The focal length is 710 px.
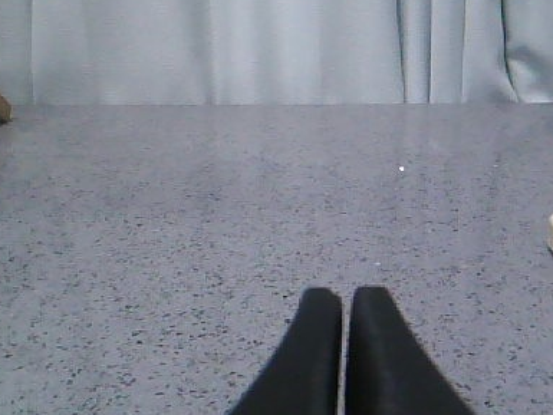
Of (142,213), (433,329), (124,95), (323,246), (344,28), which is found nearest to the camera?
(433,329)

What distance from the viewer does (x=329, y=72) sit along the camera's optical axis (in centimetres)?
71.0

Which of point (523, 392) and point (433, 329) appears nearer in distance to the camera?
point (523, 392)

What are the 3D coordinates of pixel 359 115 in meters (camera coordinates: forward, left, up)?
(0.671, -0.080, 0.088)

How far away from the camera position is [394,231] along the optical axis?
0.425 metres

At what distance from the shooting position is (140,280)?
0.384 metres

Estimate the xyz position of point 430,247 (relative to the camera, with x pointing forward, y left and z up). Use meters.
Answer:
(0.402, -0.088, -0.023)

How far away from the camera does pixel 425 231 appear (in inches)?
16.63

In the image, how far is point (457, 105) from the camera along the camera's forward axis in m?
0.692

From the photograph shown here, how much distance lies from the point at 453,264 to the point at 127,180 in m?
0.258

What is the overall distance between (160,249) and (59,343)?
0.096 metres

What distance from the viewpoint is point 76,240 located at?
43.5 cm

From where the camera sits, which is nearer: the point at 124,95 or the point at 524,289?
the point at 524,289

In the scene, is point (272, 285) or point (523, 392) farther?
point (272, 285)

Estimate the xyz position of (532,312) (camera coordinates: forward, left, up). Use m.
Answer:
(0.333, -0.121, -0.050)

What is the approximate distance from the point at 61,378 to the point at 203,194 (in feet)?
0.675

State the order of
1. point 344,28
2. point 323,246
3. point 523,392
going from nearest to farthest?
1. point 523,392
2. point 323,246
3. point 344,28

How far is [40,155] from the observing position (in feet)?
1.940

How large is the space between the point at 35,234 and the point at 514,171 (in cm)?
32.9

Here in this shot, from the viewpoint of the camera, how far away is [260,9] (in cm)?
69.9

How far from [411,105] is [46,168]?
1.144 feet

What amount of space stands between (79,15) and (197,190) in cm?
29.9

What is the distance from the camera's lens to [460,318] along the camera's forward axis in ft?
1.089
